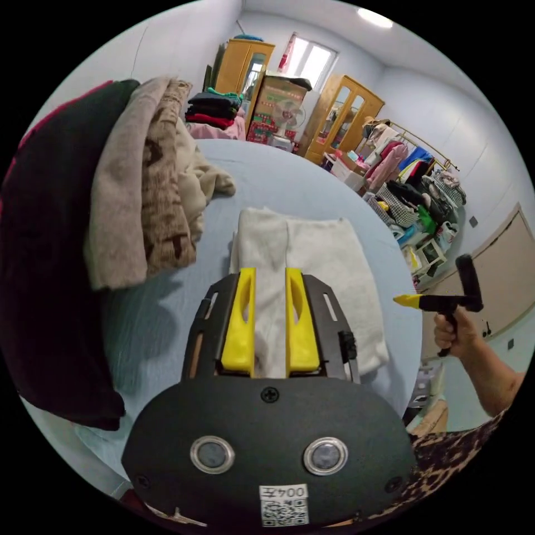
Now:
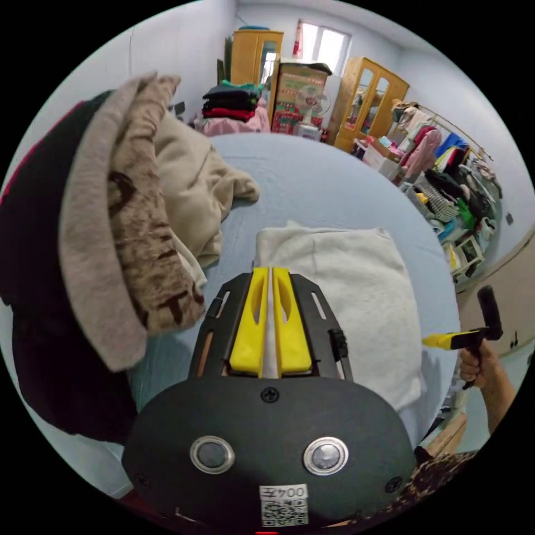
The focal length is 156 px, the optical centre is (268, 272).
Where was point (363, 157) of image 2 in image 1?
[330, 170]
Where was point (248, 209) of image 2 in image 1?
[226, 200]
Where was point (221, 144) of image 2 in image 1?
[202, 147]
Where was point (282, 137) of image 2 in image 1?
[258, 146]
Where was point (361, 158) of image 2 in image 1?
[329, 170]
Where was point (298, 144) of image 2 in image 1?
[273, 152]
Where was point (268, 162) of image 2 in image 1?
[245, 165]
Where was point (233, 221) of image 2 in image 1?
[213, 208]
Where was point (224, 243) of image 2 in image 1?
[206, 224]
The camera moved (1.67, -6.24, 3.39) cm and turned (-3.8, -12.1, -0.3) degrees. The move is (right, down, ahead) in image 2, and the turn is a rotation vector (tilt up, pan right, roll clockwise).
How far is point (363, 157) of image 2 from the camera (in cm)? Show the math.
In image 1: (330, 170)
Lens distortion: too large to triangulate
Estimated depth ~ 172.6 cm
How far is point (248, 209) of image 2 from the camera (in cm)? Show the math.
In image 1: (226, 200)
Lens distortion: too large to triangulate
Estimated depth ~ 32.3 cm
